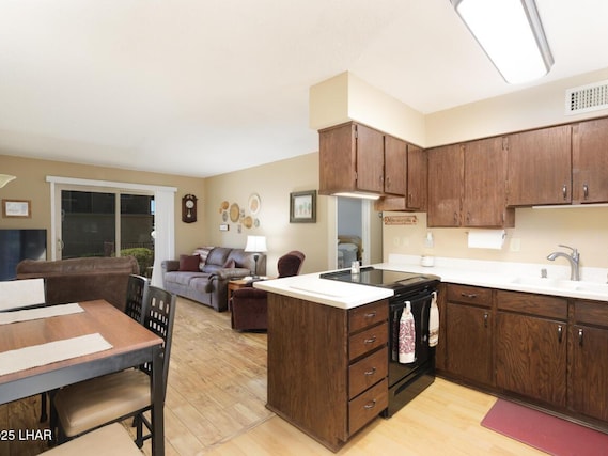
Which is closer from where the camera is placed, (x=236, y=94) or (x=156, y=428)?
(x=156, y=428)

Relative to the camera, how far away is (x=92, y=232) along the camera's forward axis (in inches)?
240

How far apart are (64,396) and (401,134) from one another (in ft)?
9.64

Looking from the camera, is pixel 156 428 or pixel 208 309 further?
pixel 208 309

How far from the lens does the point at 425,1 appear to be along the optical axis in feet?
5.07

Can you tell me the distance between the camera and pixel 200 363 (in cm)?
304

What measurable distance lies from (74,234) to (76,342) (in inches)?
217

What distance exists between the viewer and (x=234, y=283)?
4633mm

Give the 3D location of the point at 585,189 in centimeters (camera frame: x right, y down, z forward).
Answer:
(206, -28, 218)

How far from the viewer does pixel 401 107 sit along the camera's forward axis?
2.82m

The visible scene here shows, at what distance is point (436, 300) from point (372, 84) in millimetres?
1841

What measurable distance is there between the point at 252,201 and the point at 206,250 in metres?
1.53

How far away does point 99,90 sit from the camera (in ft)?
8.77

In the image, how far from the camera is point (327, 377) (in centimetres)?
183

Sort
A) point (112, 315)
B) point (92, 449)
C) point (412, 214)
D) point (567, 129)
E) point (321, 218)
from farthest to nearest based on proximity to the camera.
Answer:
point (321, 218), point (412, 214), point (567, 129), point (112, 315), point (92, 449)

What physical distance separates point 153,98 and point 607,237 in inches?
153

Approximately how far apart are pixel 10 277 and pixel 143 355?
483cm

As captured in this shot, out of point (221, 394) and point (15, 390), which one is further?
point (221, 394)

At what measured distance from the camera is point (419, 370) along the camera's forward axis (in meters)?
2.41

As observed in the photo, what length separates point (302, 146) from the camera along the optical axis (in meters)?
4.45

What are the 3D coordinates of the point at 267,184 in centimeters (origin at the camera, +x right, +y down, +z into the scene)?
(-65, -79, 562)

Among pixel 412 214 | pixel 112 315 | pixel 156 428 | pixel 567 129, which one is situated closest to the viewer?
pixel 156 428

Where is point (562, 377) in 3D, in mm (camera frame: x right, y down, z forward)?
(1747, 1008, 2015)
